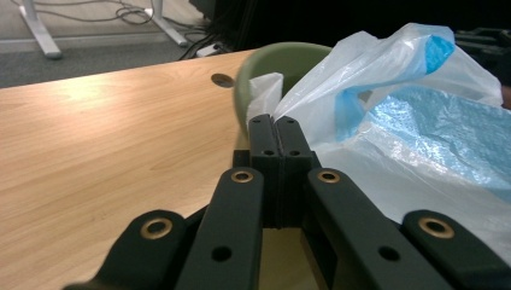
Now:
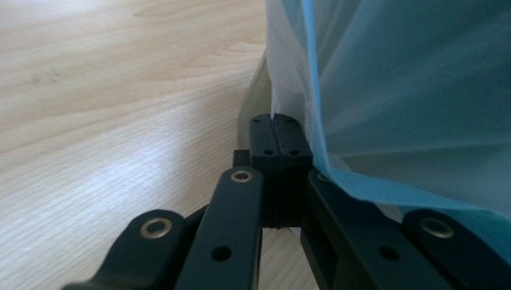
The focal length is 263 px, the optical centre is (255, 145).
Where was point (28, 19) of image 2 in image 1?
[90, 182]
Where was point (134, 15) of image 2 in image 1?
[150, 169]
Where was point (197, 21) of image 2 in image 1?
[189, 167]
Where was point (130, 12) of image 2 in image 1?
[148, 168]
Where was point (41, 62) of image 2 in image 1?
[96, 207]
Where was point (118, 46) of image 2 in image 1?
[140, 191]
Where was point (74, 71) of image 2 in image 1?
[113, 211]
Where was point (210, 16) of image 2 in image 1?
[198, 162]
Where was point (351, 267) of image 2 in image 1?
on the gripper
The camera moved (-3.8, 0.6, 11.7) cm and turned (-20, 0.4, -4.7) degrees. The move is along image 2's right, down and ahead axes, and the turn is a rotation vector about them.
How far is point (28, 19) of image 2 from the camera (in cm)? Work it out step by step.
Same point in image 1: (90, 182)
Lens distortion: small
Corrected for the turn = (90, 182) rotated by (20, -0.4, 4.7) degrees = (85, 75)
Shift in x = 85 − 28 = 57 px
Pixels from centre = 85 − 255 = -170 px
Depth = (focal length × move right − pixels from centre × move ahead) / shift = (263 × (-3.8) − (-170) × 11.7) / 57 = (-999.4 − (-1989)) / 57 = 989.6 / 57 = 17.4 cm
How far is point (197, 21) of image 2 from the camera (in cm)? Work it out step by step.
Same point in image 1: (189, 167)
Lens distortion: small
Corrected for the turn = (189, 167) rotated by (20, -0.4, 4.7) degrees = (187, 68)
Shift in y = 68 − 21 = 47 px
Pixels from centre = 68 − 145 = -77 px
Depth = (focal length × move down − pixels from centre × move ahead) / shift = (263 × 0.6 − (-77) × 11.7) / 47 = (157.8 − (-900.9)) / 47 = 1058.7 / 47 = 22.5 cm
